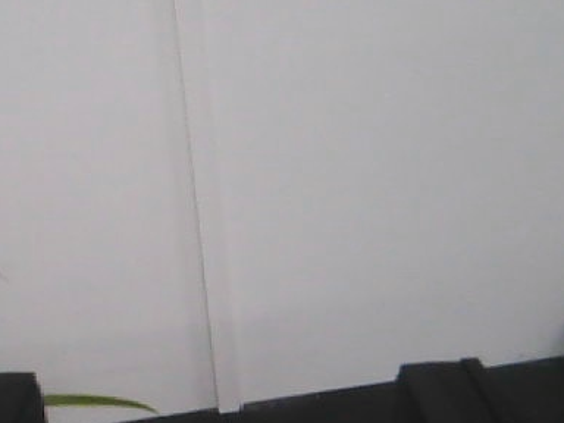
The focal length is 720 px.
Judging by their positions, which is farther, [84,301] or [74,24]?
[84,301]

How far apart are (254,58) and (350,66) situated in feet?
0.329

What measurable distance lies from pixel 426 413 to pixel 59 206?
677 millimetres

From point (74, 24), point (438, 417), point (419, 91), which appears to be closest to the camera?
point (438, 417)

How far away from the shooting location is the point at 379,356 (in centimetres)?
86.0

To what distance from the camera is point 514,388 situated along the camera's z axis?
2.792 feet

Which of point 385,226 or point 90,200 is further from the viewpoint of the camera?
point 385,226

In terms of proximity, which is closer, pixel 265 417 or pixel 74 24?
pixel 74 24

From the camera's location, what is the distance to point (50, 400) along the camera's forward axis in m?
0.449

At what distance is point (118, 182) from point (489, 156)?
1.326 feet

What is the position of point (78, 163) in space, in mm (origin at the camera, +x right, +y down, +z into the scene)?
(-206, -49, 721)

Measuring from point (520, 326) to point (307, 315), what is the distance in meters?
0.262

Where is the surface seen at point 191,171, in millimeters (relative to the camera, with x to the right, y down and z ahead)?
(-94, -42, 748)

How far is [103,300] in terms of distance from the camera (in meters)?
0.766

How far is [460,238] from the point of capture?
2.756 feet

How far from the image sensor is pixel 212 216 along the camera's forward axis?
76.5cm

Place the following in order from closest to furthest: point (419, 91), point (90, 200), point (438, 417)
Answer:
point (438, 417), point (90, 200), point (419, 91)

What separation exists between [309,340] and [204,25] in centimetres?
36.8

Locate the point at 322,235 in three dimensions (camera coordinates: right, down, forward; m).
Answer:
(0.044, 0.027, 0.802)

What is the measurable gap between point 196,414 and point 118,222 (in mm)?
244

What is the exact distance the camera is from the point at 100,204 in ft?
2.417

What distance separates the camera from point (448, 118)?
79.8 centimetres

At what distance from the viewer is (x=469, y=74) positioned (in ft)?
2.592
